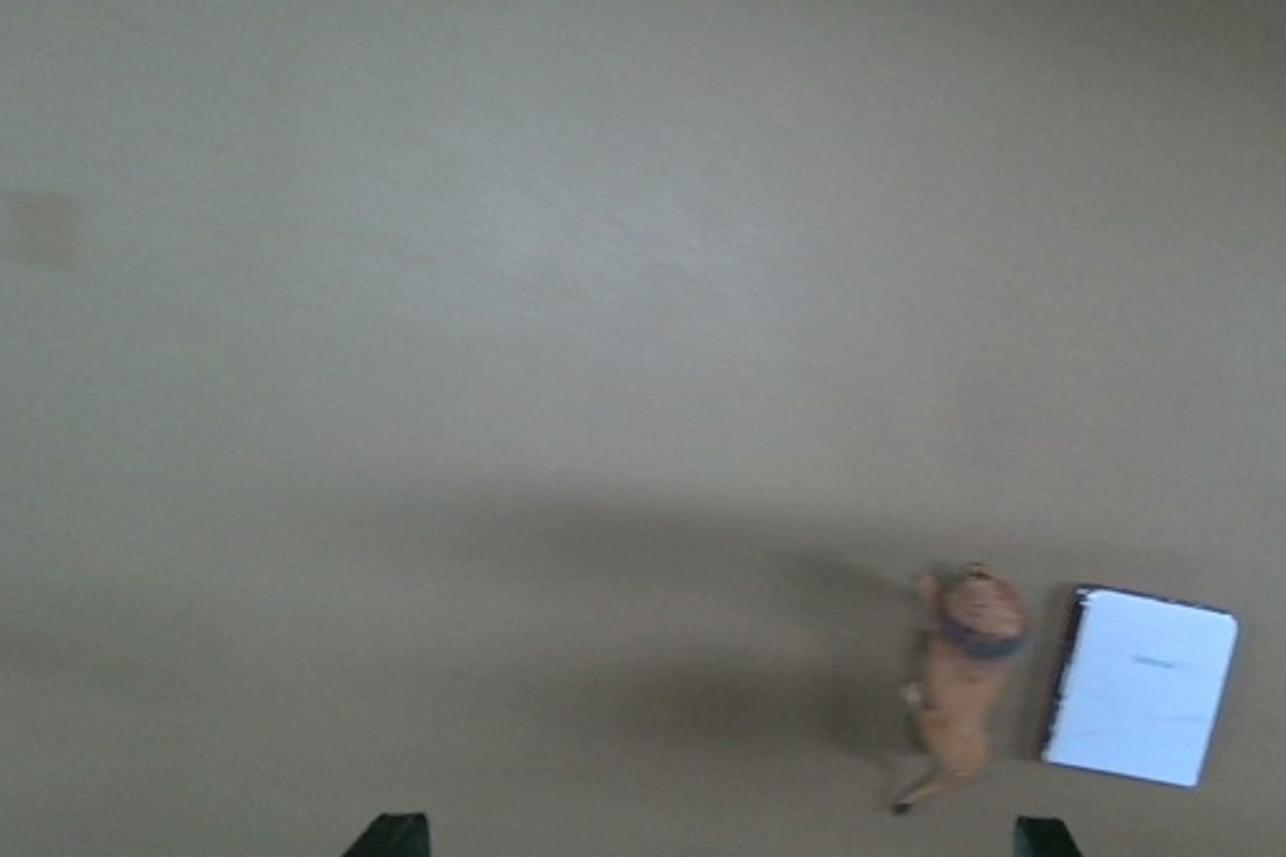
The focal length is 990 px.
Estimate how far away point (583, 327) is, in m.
0.420
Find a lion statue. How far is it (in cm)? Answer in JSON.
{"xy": [965, 684], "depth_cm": 41.1}
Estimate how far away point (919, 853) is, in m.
0.467
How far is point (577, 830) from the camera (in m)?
0.445
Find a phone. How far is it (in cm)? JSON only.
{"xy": [1139, 687], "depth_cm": 46.0}
